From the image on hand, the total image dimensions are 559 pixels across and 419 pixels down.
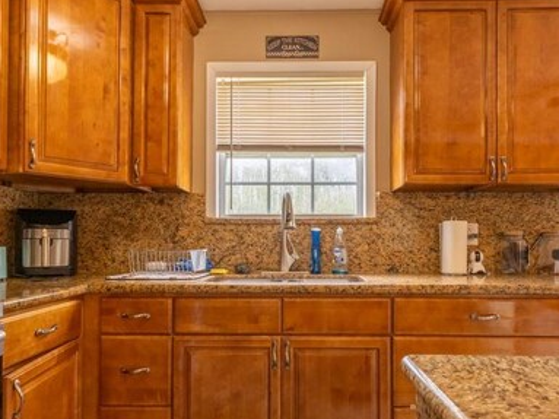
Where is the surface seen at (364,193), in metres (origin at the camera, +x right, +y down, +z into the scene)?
(0.49, -0.09, 2.75)

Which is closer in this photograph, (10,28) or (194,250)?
(10,28)

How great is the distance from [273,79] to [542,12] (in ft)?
4.65

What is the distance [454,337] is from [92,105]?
1.95m

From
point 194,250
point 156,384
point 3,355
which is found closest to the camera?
point 3,355

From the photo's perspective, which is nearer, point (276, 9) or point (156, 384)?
point (156, 384)

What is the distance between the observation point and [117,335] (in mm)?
2034

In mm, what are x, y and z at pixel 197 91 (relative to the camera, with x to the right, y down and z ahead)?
(-469, -677, 2797)

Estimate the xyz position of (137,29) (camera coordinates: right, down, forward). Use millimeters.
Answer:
(-706, -893, 2452)

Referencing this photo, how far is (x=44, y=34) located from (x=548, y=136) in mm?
2389

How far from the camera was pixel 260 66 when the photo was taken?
9.16 ft

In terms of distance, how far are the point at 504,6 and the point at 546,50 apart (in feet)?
0.99

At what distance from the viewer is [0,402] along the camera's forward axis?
4.66 feet

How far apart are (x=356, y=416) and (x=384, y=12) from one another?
2.08 m

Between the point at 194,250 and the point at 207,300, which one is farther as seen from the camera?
the point at 194,250

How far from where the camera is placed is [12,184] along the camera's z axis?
2.48m

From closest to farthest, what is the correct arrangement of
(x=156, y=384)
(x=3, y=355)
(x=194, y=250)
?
(x=3, y=355) < (x=156, y=384) < (x=194, y=250)

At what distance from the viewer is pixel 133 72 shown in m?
2.44

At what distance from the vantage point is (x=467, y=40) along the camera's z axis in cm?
238

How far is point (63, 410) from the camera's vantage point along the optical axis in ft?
6.04

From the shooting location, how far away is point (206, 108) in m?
2.80

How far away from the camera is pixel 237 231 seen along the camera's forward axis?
271cm

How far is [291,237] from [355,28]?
126cm
